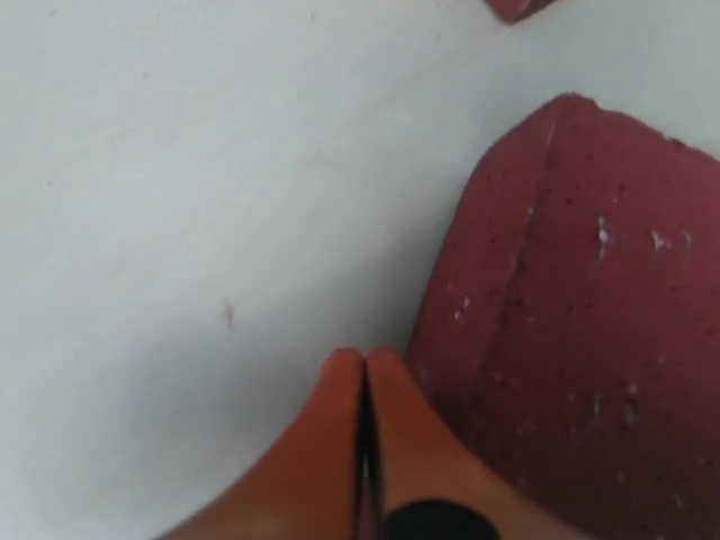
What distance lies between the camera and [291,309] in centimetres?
15.1

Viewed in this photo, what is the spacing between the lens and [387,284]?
0.523ft

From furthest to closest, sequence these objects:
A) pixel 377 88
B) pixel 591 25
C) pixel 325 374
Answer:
pixel 591 25
pixel 377 88
pixel 325 374

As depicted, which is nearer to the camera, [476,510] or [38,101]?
[476,510]

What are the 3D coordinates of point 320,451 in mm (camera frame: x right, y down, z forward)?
(-5, 29, 77)

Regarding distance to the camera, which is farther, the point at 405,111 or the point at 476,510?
the point at 405,111

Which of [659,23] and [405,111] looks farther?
[659,23]

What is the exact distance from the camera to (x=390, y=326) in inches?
6.18

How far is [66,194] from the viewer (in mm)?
143

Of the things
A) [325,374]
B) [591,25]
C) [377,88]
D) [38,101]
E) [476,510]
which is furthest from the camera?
[591,25]

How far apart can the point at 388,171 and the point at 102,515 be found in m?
0.116

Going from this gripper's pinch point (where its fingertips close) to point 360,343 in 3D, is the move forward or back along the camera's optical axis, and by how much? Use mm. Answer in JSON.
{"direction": "forward", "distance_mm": 34}

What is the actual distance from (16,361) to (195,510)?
2.18 inches

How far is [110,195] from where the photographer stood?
0.146 metres

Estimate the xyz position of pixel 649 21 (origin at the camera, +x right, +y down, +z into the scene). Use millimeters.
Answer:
(109, -84, 210)

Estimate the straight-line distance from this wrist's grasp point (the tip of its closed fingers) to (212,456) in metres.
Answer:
0.047

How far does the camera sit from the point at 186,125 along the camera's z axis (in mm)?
155

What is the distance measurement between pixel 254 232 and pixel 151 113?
0.043 metres

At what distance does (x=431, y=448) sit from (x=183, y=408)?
82 mm

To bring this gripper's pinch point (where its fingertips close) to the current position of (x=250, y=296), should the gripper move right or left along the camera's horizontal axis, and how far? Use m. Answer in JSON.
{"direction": "left", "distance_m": 0.031}

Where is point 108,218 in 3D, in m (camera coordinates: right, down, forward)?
(-0.065, -0.007, 0.144)

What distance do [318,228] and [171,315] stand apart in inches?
1.80

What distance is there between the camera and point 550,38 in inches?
7.69

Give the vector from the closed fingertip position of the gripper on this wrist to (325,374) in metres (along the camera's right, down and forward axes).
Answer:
(-0.008, -0.008, -0.017)

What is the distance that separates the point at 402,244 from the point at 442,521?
0.107m

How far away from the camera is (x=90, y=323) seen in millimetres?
138

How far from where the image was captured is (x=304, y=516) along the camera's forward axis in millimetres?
61
